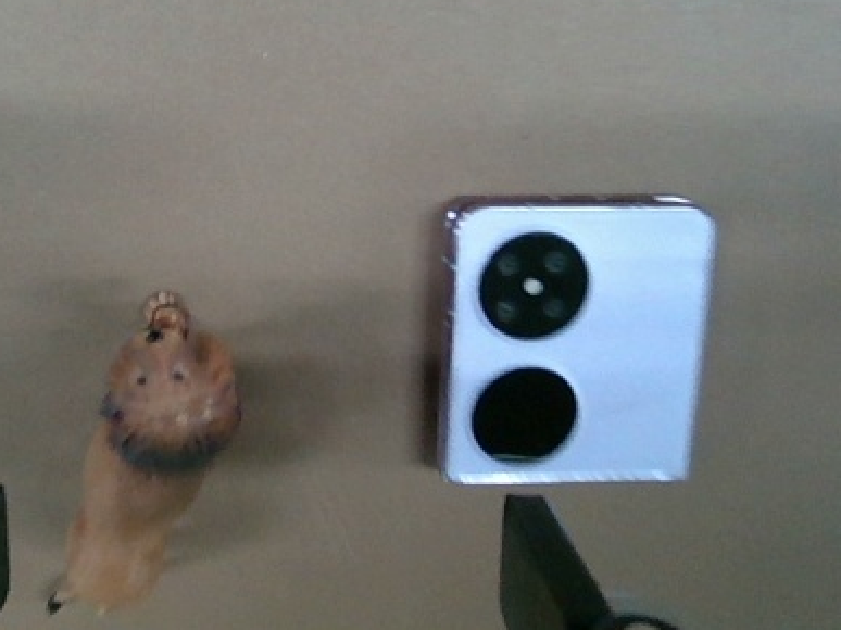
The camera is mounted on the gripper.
How far should the hand move laterally to line up with the phone seen at [574, 339]? Answer: right 85 mm
aligned with the lion seen at [148, 455] within 10 mm? Answer: no
how much further does the gripper need to advance to be level with the phone seen at [574, 339] Answer: 74 mm
